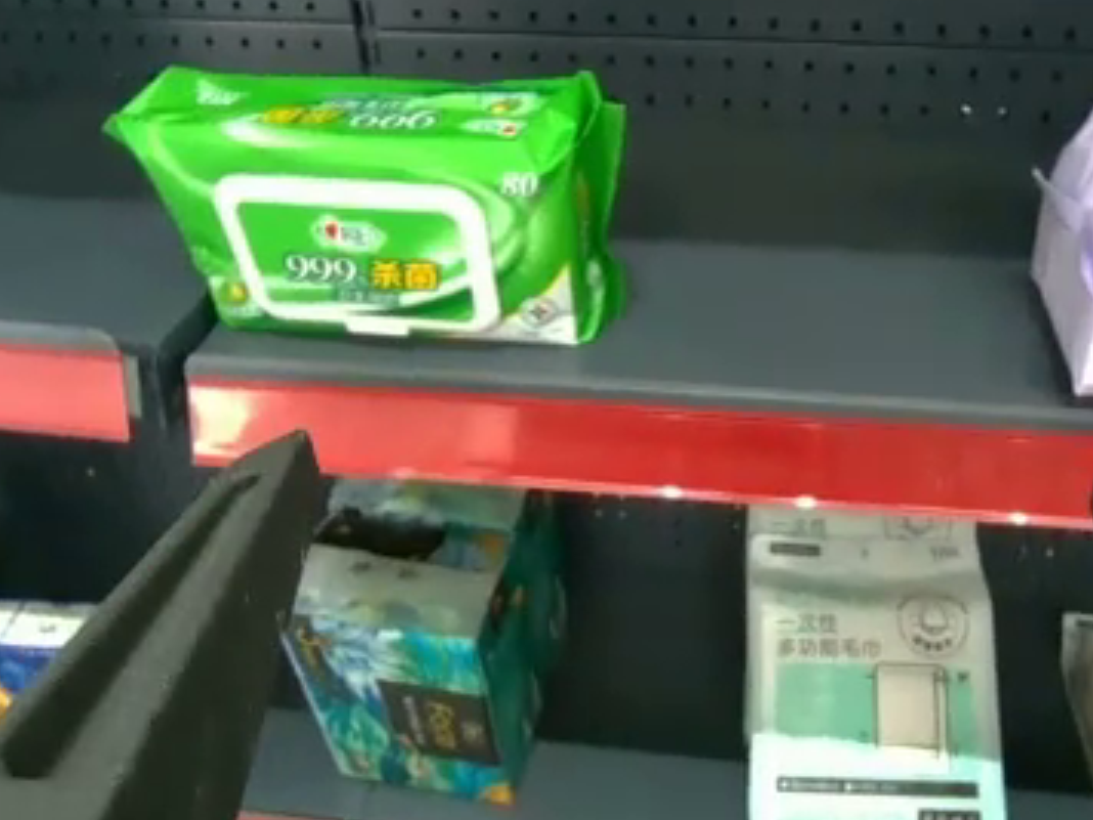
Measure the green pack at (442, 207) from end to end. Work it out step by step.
Real size ≈ 18.5 cm
Edges: (163, 204), (611, 210)
Size in the image = √((611 − 163)² + (210 − 204)²) = 448 px
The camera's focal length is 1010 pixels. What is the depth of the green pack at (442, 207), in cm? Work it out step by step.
Depth = focal length × real size ÷ size in the image = 1010 × 18.5 ÷ 448 = 41.7 cm
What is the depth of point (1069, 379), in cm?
42.9
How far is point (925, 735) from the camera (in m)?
0.69
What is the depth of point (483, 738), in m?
0.66
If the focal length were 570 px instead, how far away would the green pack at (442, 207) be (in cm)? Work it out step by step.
Depth = focal length × real size ÷ size in the image = 570 × 18.5 ÷ 448 = 23.5 cm
